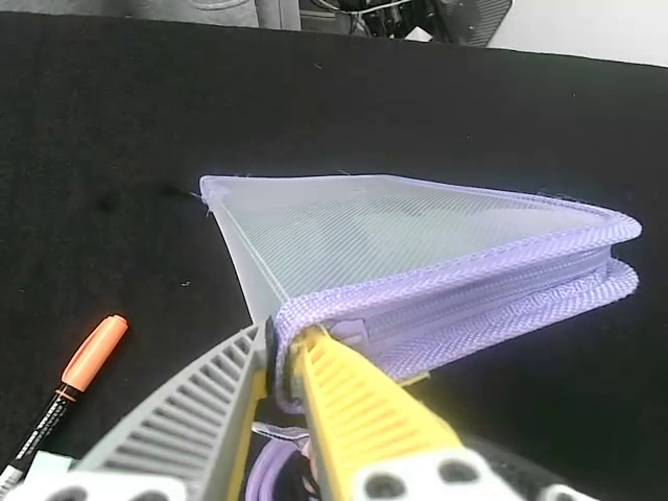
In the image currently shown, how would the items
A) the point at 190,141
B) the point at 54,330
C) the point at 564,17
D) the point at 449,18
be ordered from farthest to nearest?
the point at 449,18, the point at 564,17, the point at 190,141, the point at 54,330

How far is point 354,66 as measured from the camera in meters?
0.38

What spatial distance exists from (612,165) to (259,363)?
0.38m

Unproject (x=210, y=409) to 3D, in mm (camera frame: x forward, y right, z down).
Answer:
(92, -22, 32)

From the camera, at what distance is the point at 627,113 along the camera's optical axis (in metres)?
0.41

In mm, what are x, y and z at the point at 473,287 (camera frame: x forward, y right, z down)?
(135, 43, 13)

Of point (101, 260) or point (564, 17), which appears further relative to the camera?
point (564, 17)

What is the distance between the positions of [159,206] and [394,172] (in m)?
0.16

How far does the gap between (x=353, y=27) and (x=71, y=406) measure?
1.42m

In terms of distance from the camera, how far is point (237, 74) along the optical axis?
35.8 centimetres

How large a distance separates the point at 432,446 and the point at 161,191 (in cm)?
26.5

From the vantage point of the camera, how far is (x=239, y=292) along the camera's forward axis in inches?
11.26

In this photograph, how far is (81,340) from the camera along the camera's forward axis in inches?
10.16

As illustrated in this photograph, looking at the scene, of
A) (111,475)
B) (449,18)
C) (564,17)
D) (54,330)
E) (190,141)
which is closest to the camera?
(111,475)

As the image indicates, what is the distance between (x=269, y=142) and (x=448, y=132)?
0.458 ft

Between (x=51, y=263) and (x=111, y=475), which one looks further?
(x=51, y=263)

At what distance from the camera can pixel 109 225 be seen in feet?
0.95

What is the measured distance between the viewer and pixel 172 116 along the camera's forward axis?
13.04 inches

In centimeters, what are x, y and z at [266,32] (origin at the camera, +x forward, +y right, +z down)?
(38.0, -4.4, -16.8)

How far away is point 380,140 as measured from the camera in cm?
35.5

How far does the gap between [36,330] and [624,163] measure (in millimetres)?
434

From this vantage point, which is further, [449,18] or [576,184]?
[449,18]

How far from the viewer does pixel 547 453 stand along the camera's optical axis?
0.27 m
